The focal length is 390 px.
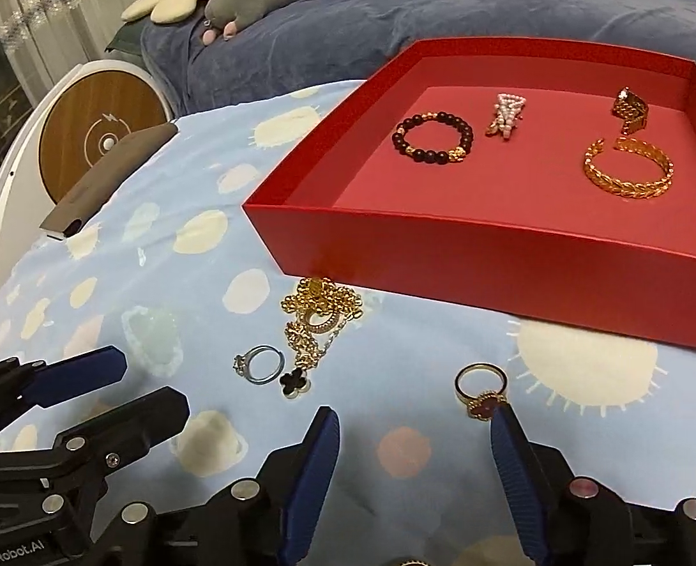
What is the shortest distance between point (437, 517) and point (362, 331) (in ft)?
0.281

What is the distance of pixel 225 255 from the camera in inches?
9.49

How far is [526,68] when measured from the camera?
265 mm

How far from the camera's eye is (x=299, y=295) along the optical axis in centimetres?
19.8

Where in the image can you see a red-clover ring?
[481, 391]

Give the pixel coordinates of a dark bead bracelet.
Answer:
[433, 139]

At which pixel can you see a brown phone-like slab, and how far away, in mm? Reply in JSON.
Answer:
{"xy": [106, 177], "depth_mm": 426}

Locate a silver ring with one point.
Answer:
(259, 364)

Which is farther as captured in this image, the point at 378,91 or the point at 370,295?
the point at 378,91

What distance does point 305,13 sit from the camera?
81.3cm

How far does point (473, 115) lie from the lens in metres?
0.268

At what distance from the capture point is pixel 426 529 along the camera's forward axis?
0.361 ft

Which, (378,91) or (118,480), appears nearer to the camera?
(118,480)

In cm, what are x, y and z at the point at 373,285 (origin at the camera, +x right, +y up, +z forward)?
(1.2, -0.1, 18.2)

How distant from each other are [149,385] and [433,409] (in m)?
0.152

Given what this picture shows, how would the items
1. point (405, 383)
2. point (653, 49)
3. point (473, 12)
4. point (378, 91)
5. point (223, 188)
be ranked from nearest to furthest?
point (405, 383) → point (378, 91) → point (223, 188) → point (653, 49) → point (473, 12)

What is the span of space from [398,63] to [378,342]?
0.229 m

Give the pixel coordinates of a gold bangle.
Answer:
[627,168]

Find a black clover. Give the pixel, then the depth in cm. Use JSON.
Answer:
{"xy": [294, 382], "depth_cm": 16.3}

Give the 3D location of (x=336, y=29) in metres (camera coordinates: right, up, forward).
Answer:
(-0.047, 0.559, 0.740)

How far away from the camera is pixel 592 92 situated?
0.246 meters

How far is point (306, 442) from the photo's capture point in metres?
0.098

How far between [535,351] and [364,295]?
82mm
